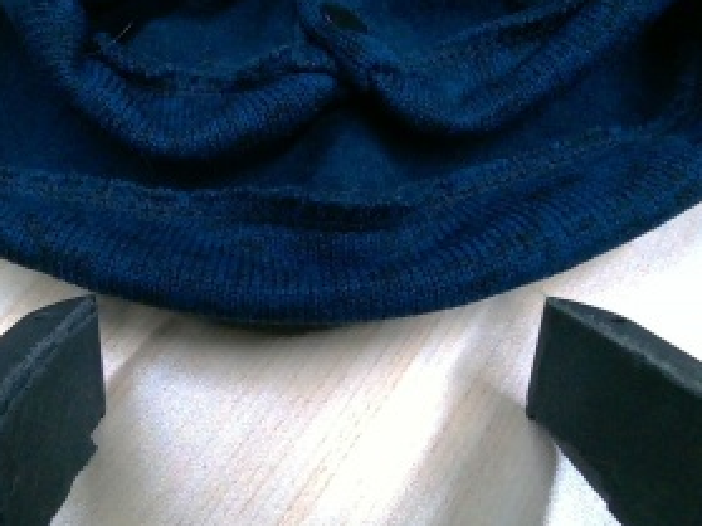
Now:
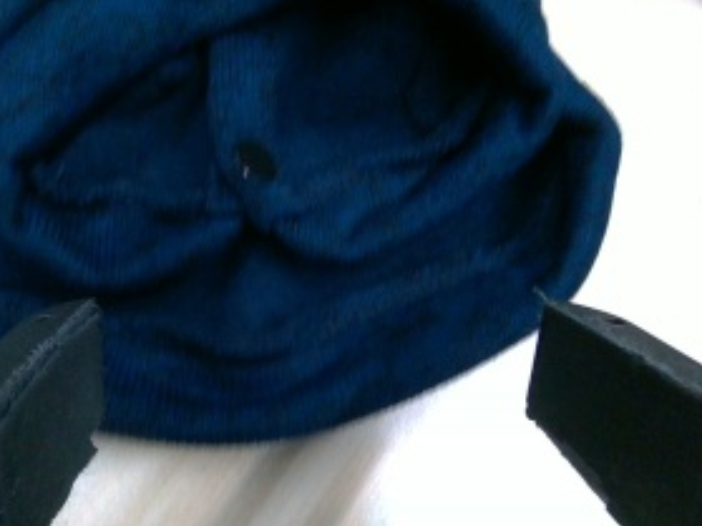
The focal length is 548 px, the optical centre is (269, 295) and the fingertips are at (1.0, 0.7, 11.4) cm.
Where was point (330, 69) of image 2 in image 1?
out of view
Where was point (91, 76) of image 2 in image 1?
out of view
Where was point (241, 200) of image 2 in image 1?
[333, 51]
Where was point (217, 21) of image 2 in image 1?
out of view
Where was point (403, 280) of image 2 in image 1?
[528, 155]
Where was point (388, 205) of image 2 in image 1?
[501, 76]
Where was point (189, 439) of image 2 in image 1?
[281, 310]
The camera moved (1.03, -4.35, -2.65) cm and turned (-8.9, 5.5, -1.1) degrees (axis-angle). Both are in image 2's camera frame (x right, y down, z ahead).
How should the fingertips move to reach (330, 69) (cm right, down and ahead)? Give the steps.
Match in image 1: out of view, so can't triangulate
Depth by eye ≈ 15.0 cm
Right of the camera = (x - centre x) · depth / focal length = (330 - 269) · 15.0 / 548 = 1.7 cm
Down from the camera = (y - centre y) · depth / focal length = (69 - 295) · 15.0 / 548 = -6.2 cm
From the fingertips = (right, down, depth) - fingertips = (1.7, -6.2, 15.0) - (1.0, 0.7, 11.4) = (0.7, -6.9, 3.6) cm
Between the fingers? no
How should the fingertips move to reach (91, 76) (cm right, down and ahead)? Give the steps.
Match in image 1: out of view, so can't triangulate
Depth by eye ≈ 13.1 cm
Right of the camera = (x - centre x) · depth / focal length = (91 - 269) · 13.1 / 548 = -4.3 cm
Down from the camera = (y - centre y) · depth / focal length = (76 - 295) · 13.1 / 548 = -5.2 cm
From the fingertips = (right, down, depth) - fingertips = (-4.3, -5.2, 13.1) - (1.0, 0.7, 11.4) = (-5.3, -5.9, 1.7) cm
Between the fingers? no
